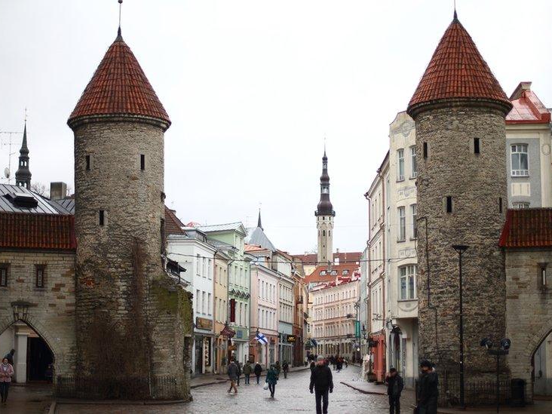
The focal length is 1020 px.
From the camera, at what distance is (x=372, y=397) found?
41.6m

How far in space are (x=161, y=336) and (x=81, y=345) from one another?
2928mm

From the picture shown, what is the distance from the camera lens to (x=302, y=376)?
7760 cm

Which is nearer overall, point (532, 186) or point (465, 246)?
point (465, 246)

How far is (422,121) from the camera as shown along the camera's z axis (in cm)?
3649

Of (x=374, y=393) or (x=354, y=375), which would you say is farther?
(x=354, y=375)

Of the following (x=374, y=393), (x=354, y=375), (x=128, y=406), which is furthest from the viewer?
(x=354, y=375)

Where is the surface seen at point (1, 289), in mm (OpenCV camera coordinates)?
(-10001, 3027, 37287)

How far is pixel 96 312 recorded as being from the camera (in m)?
37.3

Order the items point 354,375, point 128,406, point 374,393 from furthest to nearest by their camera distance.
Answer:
point 354,375
point 374,393
point 128,406

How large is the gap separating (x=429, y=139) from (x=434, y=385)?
16.9m

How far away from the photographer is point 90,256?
37.8 metres

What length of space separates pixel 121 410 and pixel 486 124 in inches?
624

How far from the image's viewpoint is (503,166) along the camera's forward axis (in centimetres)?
3596

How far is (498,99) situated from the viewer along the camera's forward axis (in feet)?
118

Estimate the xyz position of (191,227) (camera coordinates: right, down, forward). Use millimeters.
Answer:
(-6570, 1578, 78847)

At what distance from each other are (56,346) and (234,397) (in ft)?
26.5

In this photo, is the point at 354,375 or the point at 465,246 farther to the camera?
the point at 354,375

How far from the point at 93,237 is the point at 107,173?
2.44 meters

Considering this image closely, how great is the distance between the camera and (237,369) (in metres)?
47.5

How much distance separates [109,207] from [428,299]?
1220 centimetres

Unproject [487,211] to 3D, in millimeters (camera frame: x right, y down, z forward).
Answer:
(7380, 158, 35287)

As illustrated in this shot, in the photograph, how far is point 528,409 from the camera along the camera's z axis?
32.1 m
